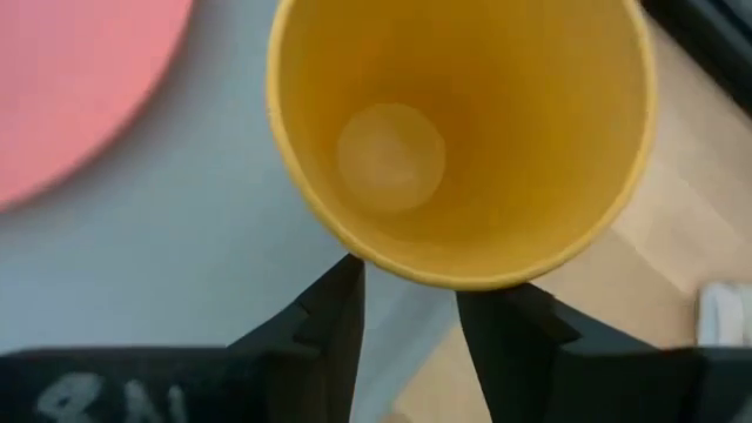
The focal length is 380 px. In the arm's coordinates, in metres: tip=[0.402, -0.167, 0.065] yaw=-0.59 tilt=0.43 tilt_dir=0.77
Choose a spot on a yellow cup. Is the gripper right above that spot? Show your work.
Yellow cup: pixel (462, 129)
Where the gripper would land: (385, 261)
Error right in the picture ~ 0.022 m
Error up in the picture ~ 0.048 m
Picture right, in the arm's axes = (cos(yaw), sin(yaw)) = (cos(-0.59), sin(-0.59)) = (0.831, -0.556)
Picture up, in the arm's axes = (-sin(yaw), cos(yaw)) = (0.556, 0.831)
Move = error right * picture right + error up * picture up = 0.022 * (0.831, -0.556) + 0.048 * (0.556, 0.831) = (0.045, 0.028) m
New position = tip + move = (0.402, -0.167) + (0.045, 0.028) = (0.447, -0.139) m
Length of the move = sqrt(0.045**2 + 0.028**2) = 0.053 m
Lined up (within 0.02 m)? 0.053 >= 0.02, so no
